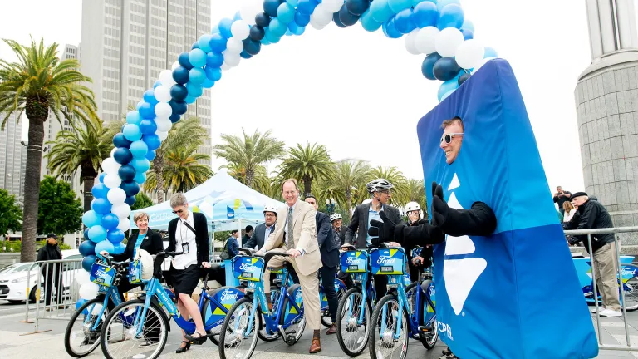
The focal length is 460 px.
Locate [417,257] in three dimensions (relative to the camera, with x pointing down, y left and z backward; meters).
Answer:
(0.93, -1.18, -5.50)

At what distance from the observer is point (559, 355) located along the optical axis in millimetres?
2148

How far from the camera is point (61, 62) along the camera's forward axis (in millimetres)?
20750

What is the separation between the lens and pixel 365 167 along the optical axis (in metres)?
43.4

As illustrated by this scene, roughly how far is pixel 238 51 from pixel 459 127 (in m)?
6.44

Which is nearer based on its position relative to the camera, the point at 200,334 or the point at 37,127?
the point at 200,334

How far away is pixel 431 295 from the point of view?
5.34 meters

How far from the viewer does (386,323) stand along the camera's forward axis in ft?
15.3

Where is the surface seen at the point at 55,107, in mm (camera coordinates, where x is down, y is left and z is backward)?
(-3233, 11865, -20719)

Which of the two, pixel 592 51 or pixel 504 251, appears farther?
pixel 592 51

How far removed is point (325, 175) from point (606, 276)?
30.4 metres

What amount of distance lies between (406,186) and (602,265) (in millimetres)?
40490

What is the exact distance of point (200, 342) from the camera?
562 centimetres

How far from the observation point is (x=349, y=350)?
527 centimetres

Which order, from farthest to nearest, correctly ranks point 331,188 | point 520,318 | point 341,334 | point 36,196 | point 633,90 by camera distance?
point 331,188, point 36,196, point 633,90, point 341,334, point 520,318

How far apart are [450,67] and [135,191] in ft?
21.8

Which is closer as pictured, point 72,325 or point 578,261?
point 72,325

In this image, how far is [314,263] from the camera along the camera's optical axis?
227 inches

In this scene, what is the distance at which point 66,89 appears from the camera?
20375mm

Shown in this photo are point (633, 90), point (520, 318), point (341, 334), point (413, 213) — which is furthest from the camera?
point (633, 90)

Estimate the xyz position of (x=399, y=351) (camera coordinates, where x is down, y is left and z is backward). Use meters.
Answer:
(1.76, -0.83, -4.69)

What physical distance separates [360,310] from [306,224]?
1200 mm

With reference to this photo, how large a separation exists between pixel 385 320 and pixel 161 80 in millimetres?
6520
